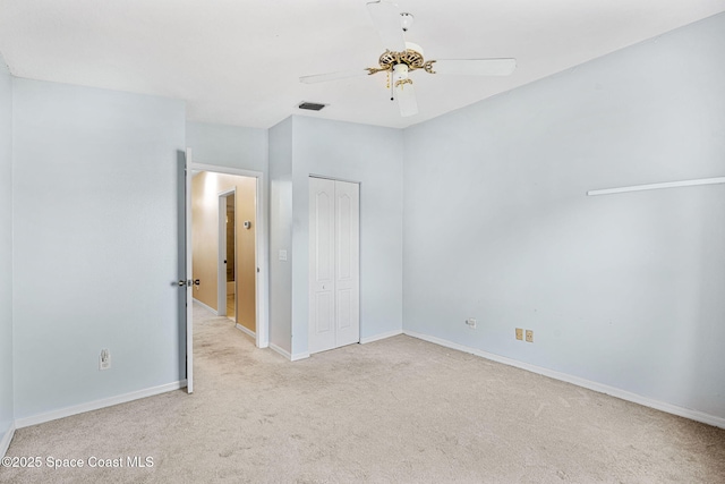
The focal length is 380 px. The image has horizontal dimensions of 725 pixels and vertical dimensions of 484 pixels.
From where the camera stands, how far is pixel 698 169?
8.52 feet

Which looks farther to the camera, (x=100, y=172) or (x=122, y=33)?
(x=100, y=172)

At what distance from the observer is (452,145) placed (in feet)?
14.1

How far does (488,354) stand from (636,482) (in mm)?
1934

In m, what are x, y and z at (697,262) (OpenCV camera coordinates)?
(2.29, 0.14, 2.60)

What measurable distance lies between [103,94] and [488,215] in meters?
3.63

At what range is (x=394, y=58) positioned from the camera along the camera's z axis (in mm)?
2041

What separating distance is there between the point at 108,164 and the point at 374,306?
3112 mm

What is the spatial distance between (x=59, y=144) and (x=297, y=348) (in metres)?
2.75

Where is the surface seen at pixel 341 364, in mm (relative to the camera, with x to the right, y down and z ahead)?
(-214, 1252, 3895)

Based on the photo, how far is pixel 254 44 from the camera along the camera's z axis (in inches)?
101

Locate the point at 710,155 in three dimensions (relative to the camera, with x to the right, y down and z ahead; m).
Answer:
(2.33, -0.57, 2.54)

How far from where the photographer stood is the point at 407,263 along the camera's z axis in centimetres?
493

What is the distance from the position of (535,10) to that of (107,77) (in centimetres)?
306

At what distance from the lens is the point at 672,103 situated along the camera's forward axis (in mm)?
2697

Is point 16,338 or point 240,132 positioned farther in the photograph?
point 240,132

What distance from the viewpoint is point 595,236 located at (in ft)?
10.2

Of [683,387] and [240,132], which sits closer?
[683,387]

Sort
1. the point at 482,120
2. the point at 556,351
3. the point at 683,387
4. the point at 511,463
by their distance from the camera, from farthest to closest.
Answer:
the point at 482,120 > the point at 556,351 > the point at 683,387 > the point at 511,463

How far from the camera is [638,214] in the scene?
9.42ft

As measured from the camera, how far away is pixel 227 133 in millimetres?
4301

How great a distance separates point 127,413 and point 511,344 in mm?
3377

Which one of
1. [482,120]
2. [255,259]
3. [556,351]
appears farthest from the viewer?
[255,259]
